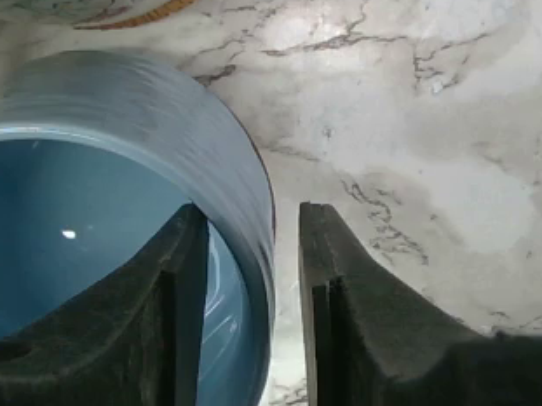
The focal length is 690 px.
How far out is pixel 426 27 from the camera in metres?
0.224

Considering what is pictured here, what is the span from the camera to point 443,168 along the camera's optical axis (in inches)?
9.28

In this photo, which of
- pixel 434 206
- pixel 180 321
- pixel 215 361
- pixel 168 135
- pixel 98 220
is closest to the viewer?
pixel 180 321

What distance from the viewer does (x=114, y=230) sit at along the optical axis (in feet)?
0.713

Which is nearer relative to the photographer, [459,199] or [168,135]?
[168,135]

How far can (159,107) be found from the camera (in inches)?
6.36

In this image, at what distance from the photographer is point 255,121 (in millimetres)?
226

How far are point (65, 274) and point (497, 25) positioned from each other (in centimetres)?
16.3

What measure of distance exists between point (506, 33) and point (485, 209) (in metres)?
0.061

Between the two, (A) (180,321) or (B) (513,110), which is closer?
(A) (180,321)

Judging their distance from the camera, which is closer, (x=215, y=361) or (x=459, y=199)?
(x=215, y=361)

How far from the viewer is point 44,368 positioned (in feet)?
0.220

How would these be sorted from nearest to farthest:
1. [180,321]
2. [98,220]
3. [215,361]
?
[180,321], [215,361], [98,220]

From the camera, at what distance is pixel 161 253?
0.368 feet

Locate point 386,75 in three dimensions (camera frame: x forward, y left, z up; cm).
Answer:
(22.7, -3.9, 4.3)

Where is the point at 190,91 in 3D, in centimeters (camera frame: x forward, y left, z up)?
(20.2, 2.4, 3.3)

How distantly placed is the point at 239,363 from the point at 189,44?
0.353 feet

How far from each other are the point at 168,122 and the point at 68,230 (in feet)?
0.256

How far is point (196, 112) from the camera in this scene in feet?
0.592

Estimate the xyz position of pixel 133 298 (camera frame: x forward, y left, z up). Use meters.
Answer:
(0.093, 0.018, -0.012)

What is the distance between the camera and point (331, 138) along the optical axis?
9.05 inches

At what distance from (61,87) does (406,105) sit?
0.120m

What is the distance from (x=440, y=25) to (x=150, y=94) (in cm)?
10.8
